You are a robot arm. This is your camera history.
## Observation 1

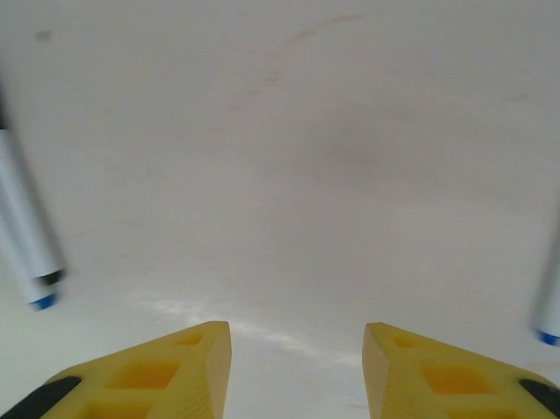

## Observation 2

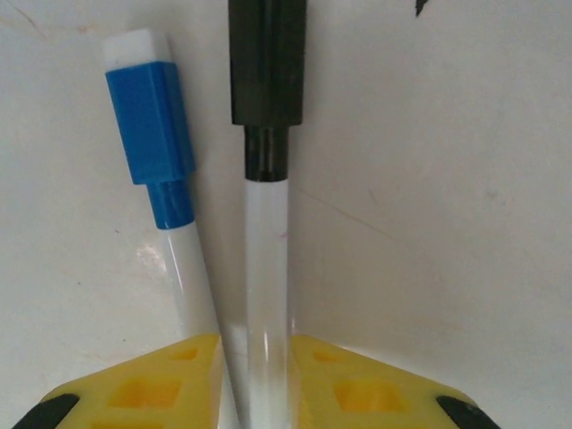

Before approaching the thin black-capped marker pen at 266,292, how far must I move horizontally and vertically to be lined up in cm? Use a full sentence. Aiming the tool tip at the thin black-capped marker pen at 266,292 without moving forward requires 0 cm to the right and 2 cm up.
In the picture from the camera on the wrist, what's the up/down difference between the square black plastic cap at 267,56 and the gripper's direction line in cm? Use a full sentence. Aligning the fingers with the square black plastic cap at 267,56, as seen in the wrist camera, takes a vertical move of 7 cm up.
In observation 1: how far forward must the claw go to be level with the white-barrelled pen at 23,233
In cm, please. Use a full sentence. The axial distance from the jaws to the white-barrelled pen at 23,233 is 7 cm.
